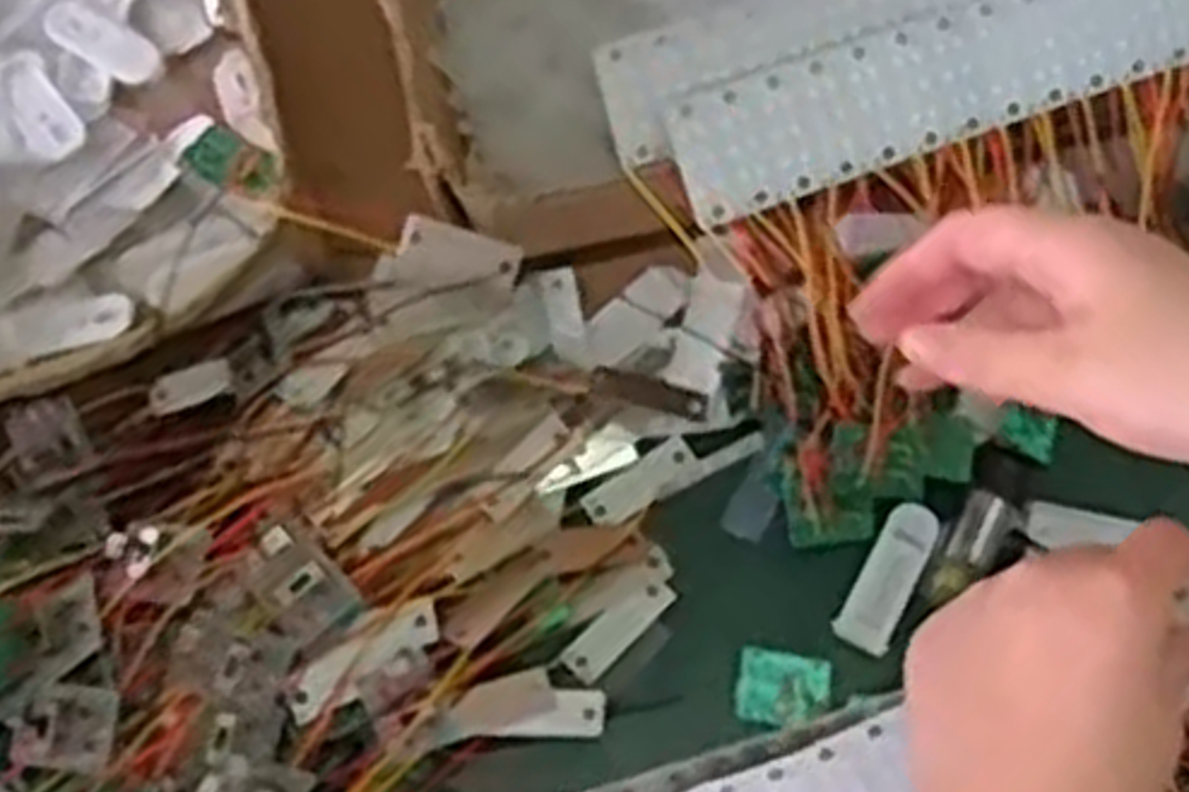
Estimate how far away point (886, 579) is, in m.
0.65
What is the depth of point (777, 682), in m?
0.62
